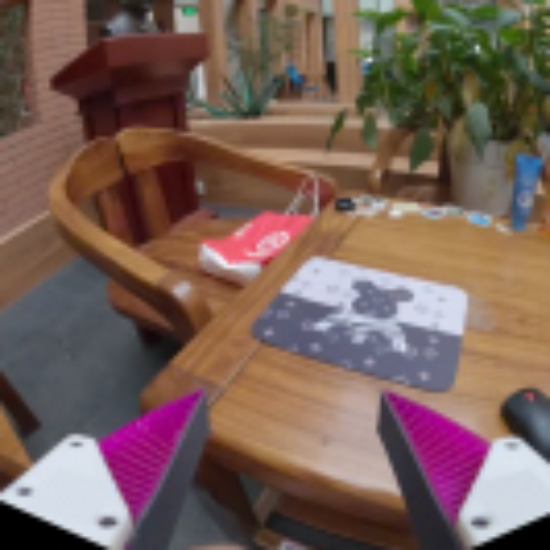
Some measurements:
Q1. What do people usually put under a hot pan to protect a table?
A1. a trivet or heat mat

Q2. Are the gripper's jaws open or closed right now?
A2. The gripper is open.

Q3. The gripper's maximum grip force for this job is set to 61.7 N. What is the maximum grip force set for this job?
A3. 61.7 N

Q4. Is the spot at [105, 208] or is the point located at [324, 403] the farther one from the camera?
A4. The spot at [105, 208] is the more distant one.

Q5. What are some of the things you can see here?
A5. mouse pad, mouse, blue tube, bag, chair, plants

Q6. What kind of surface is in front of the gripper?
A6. a wooden table

